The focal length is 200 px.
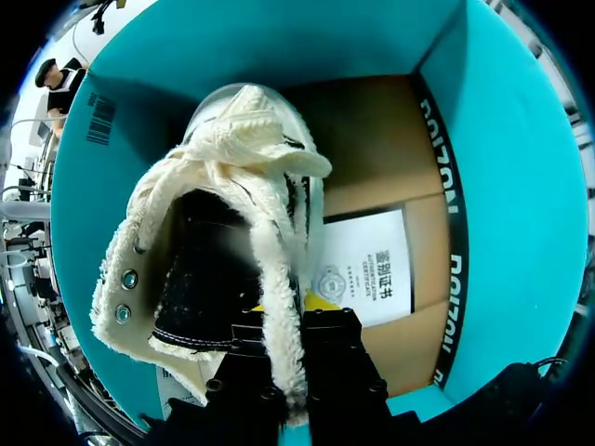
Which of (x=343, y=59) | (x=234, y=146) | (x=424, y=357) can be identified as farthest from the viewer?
(x=424, y=357)

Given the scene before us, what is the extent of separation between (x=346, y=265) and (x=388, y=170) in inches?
3.72

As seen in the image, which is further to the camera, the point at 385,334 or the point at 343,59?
the point at 385,334

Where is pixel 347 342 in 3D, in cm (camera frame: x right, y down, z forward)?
(2.0, 5.0, 6.7)

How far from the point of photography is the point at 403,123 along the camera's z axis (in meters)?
0.16

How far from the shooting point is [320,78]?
157 millimetres

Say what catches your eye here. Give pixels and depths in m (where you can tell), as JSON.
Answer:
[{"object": "shoe", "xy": [200, 270]}, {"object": "white printed card", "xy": [366, 265], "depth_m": 0.167}]

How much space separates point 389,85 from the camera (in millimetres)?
157

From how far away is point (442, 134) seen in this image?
0.436 feet

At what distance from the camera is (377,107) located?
0.16 meters

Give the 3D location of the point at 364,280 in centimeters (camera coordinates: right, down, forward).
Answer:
(6.0, 5.4, 16.7)

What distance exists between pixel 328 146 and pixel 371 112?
0.191 feet

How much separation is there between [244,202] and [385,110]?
0.565ft

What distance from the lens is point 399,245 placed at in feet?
0.53

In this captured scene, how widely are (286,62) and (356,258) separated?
18.5cm

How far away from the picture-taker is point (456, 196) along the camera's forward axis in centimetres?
13.2

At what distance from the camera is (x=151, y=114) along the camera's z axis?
0.12 m

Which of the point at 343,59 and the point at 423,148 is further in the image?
the point at 423,148
